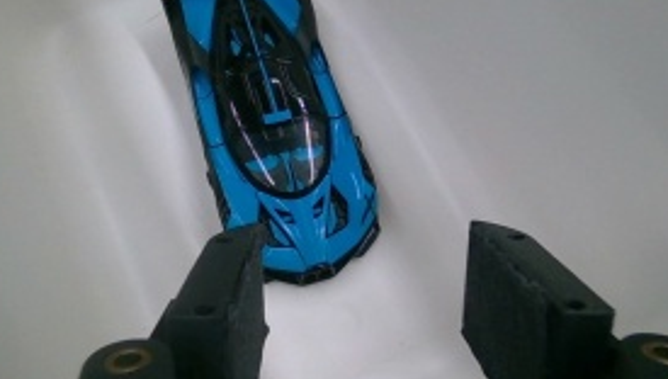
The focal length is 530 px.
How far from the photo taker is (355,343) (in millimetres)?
226

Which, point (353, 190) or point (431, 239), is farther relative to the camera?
point (431, 239)

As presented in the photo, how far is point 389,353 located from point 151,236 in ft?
0.383

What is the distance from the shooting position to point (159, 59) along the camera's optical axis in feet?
0.851

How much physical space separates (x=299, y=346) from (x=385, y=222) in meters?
0.067

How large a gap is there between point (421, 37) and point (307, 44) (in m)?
0.054

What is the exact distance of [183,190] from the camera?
9.53 inches

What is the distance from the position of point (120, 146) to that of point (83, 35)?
0.187ft

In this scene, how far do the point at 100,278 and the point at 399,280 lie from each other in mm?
129

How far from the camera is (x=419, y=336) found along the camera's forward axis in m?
0.229

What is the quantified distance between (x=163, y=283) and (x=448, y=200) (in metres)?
0.133

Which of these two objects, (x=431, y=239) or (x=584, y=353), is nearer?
(x=584, y=353)

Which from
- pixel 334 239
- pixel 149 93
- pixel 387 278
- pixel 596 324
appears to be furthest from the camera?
pixel 149 93

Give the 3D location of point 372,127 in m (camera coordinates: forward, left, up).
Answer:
(0.257, -0.019, 0.029)

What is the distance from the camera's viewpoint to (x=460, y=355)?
0.229m

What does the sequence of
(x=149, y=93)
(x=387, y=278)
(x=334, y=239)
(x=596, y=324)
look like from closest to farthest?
(x=596, y=324) → (x=334, y=239) → (x=387, y=278) → (x=149, y=93)

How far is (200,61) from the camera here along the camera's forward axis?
0.226m

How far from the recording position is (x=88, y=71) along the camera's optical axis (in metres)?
0.255

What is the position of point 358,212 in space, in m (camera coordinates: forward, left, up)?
(0.220, -0.010, -0.010)

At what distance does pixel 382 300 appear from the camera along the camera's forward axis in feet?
0.762

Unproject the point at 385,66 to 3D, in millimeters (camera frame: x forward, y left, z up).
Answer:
(265, -25, 60)

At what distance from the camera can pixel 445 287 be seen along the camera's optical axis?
0.236 meters
